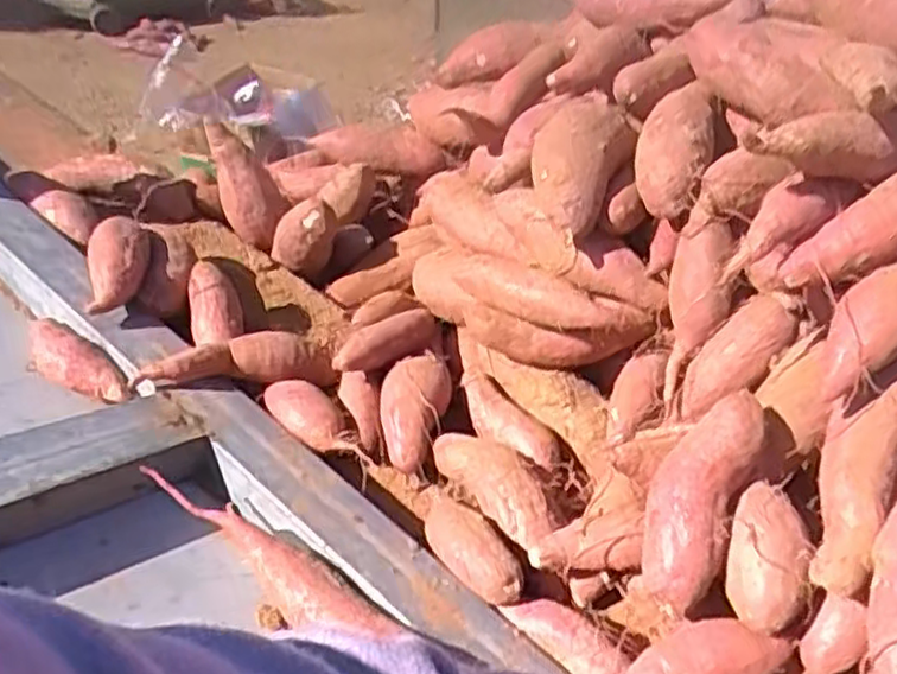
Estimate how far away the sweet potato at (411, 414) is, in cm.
64.2
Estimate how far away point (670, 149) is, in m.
0.602
